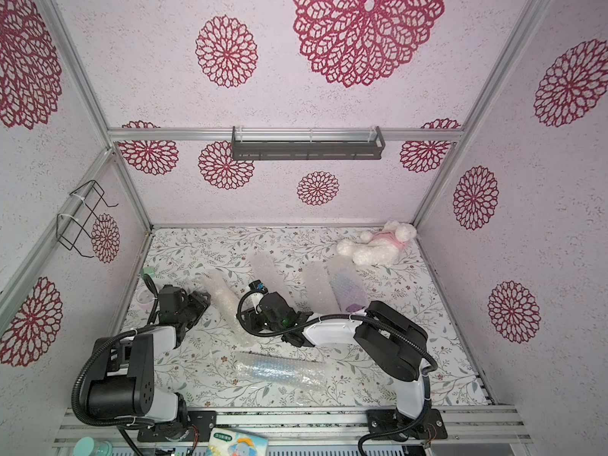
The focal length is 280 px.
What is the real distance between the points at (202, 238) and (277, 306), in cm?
61.6
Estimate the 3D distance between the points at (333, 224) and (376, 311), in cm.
78.8
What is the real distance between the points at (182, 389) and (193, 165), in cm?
75.8
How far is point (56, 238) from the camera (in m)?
0.695
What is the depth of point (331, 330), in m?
0.604
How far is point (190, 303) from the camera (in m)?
0.856
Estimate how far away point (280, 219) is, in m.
1.265
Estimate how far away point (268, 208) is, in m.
1.219
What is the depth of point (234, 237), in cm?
120.0
